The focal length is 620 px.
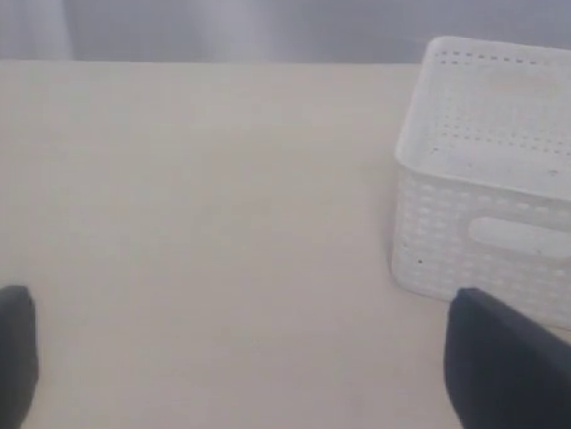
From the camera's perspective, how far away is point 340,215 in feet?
1.497

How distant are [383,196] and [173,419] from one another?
0.236 metres

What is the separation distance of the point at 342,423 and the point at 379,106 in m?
0.351

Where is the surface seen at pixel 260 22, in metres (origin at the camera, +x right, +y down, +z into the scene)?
(-0.035, -0.278, 0.886)

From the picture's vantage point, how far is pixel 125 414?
0.326 metres

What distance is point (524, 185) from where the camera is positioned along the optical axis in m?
0.489

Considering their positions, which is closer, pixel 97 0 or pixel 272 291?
pixel 272 291

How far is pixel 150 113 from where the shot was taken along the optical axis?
1.888ft

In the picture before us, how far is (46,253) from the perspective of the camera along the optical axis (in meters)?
0.417

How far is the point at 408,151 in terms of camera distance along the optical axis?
0.387m

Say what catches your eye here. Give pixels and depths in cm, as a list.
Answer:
- basket (517, 243): 38.3 cm

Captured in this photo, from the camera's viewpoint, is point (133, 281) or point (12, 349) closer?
point (12, 349)

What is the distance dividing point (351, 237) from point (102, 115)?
27.4 cm

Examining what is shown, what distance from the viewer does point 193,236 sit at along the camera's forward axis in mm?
429

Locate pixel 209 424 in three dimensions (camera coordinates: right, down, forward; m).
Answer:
(-0.039, 0.107, 0.324)

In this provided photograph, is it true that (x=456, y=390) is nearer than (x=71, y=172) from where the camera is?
Yes

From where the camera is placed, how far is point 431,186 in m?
0.347

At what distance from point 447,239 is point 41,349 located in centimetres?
24.3
